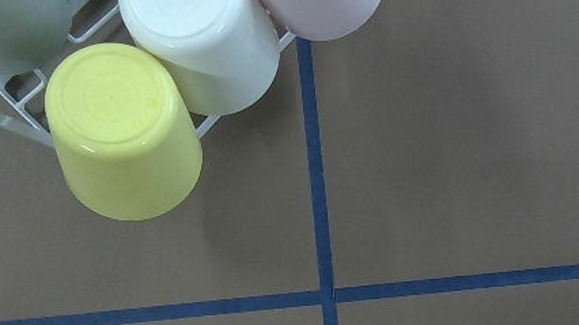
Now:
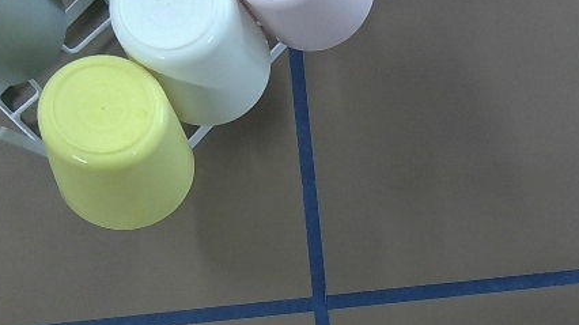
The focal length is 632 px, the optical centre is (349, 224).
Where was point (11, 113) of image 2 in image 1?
[16, 103]
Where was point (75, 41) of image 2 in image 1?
[81, 30]
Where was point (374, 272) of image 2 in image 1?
[382, 266]
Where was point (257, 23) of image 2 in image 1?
[267, 12]
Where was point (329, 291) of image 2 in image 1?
[337, 284]
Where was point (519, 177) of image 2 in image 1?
[530, 170]
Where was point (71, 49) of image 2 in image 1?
[76, 39]
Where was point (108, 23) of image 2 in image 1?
[114, 12]
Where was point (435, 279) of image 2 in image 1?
[444, 273]
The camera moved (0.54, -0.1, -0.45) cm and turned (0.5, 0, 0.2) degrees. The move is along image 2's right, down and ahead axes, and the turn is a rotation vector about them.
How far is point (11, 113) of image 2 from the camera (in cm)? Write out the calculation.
In image 1: (16, 103)
Lens distortion: small
With the camera's turn undone = (16, 103) rotated by (-0.5, 0, -0.2) degrees = (16, 110)
Shift in x = 16 − 11 = 5 px, too small to triangulate
Estimated depth ≈ 44.4 cm
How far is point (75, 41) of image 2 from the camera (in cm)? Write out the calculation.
In image 1: (81, 30)
Lens distortion: small
With the camera's turn undone = (81, 30) rotated by (-0.5, 0, -0.2) degrees = (81, 37)
Shift in x = 81 − 75 = 6 px, too small to triangulate
Estimated depth ≈ 44.8 cm
